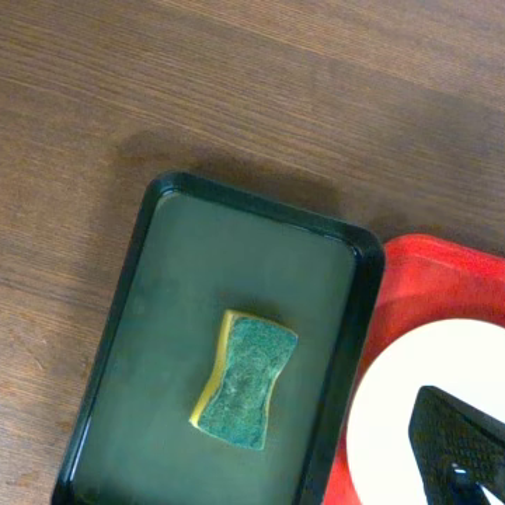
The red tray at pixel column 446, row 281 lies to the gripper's right.
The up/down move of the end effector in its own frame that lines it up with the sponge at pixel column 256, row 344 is 14.1 centimetres down.
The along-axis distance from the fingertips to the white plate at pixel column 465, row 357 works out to 22.8 centimetres.
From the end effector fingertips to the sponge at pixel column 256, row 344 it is 25.6 centimetres.
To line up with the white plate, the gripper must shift right.
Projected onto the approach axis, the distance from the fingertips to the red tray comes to 26.4 centimetres.
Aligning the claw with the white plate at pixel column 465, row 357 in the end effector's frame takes 22.8 centimetres right and 16.9 centimetres down.
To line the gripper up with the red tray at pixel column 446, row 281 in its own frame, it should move 21.7 centimetres right and 11.8 centimetres down.
